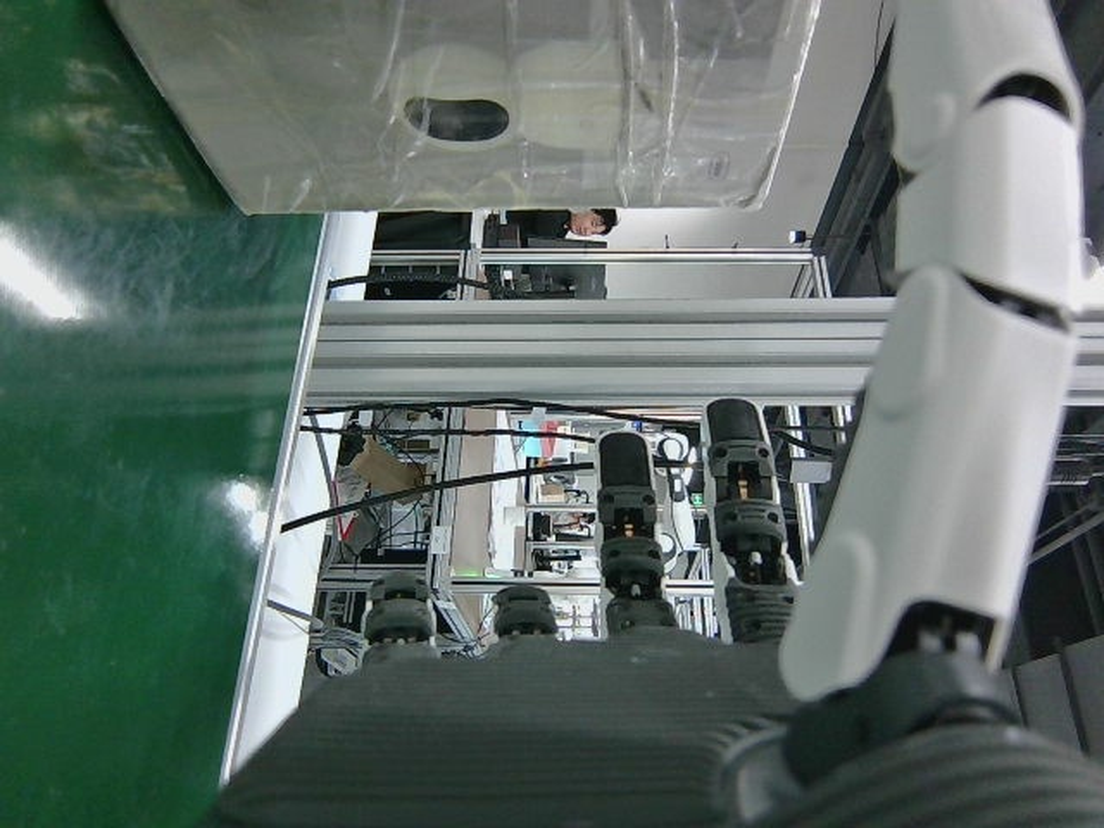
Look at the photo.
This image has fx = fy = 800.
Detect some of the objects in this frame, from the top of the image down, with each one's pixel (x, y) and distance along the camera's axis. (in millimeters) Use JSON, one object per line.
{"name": "clear plastic-wrapped package", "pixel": [295, 106], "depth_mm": 201}
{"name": "aluminum profile frame", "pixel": [771, 351], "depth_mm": 450}

